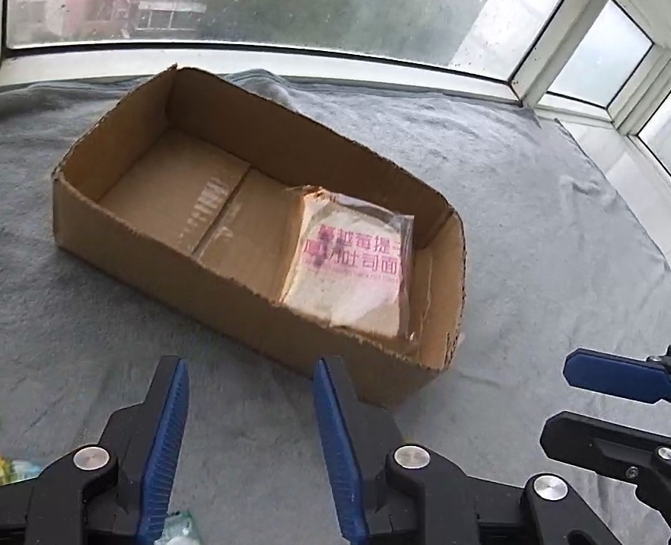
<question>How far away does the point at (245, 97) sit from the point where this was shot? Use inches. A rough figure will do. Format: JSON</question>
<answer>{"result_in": 14}</answer>
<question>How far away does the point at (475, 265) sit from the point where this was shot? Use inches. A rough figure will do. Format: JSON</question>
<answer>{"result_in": 18}</answer>
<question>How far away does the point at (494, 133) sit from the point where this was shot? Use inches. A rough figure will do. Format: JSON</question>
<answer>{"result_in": 27}</answer>
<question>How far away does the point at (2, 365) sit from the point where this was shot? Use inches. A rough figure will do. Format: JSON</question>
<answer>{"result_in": 8}</answer>
